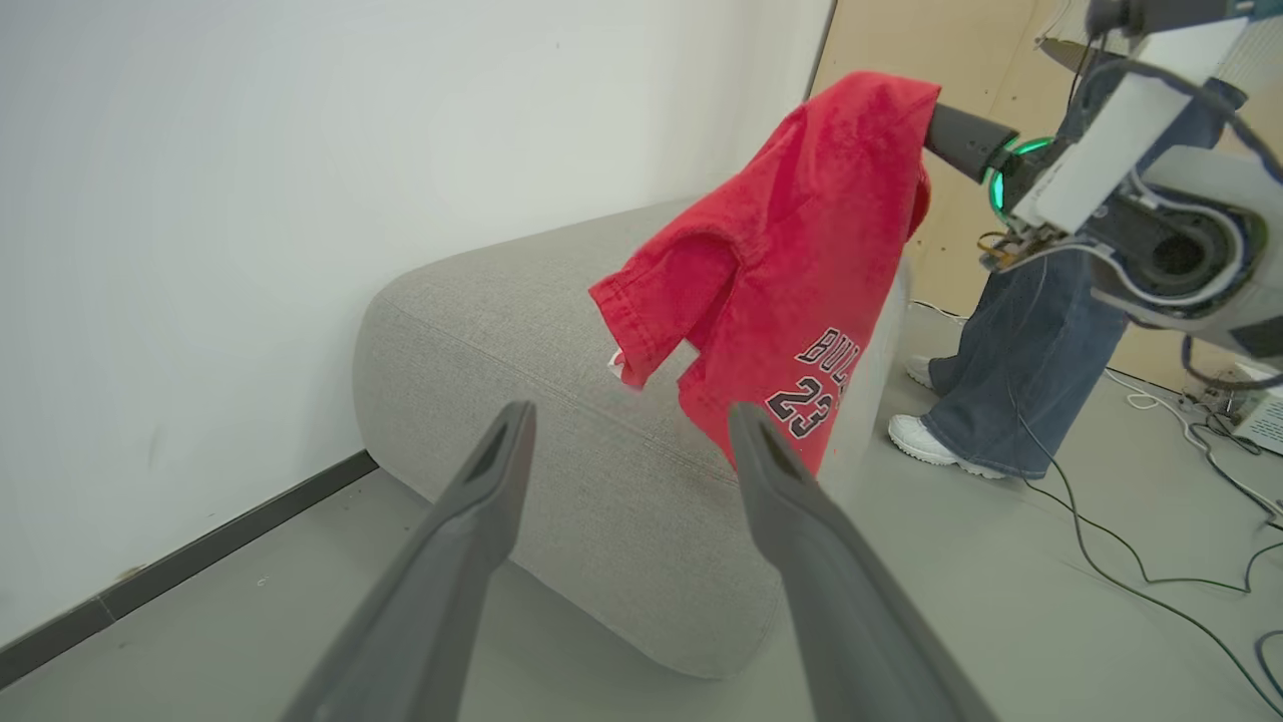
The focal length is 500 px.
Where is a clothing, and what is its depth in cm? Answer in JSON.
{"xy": [759, 279], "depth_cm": 26.6}
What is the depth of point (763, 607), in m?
0.399
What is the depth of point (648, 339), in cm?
28.6
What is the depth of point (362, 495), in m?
0.705
